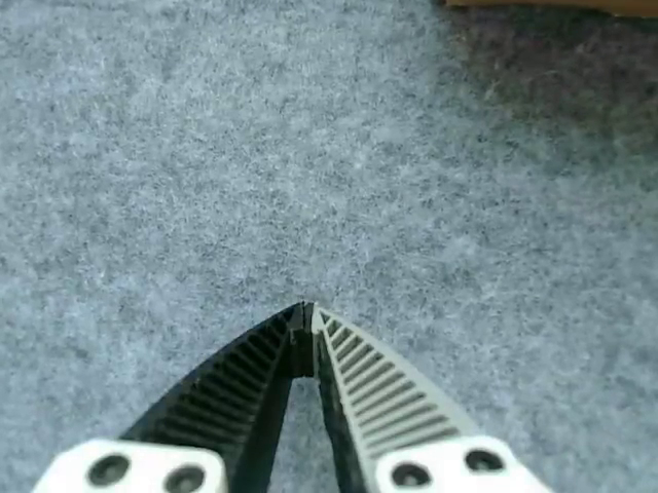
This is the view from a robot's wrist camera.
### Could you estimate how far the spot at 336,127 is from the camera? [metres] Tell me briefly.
Estimated at 0.130 metres.

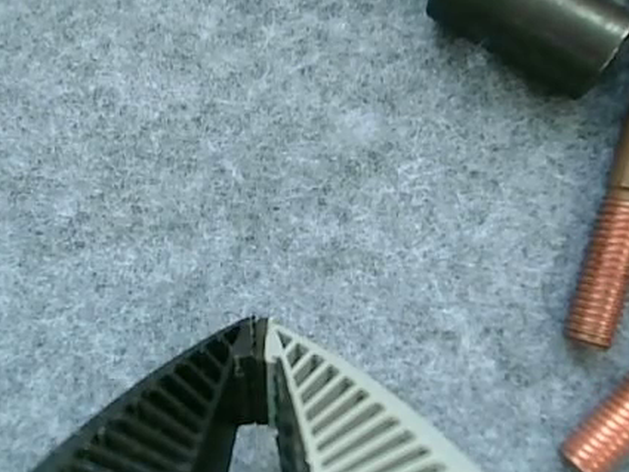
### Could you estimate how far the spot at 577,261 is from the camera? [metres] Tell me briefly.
Estimated at 0.131 metres.

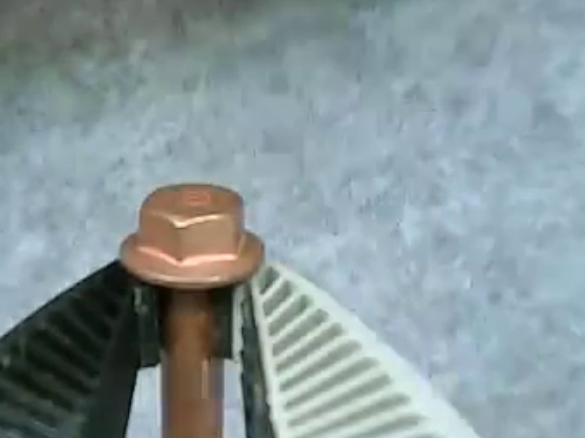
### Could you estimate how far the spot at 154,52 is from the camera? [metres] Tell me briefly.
Estimated at 0.183 metres.

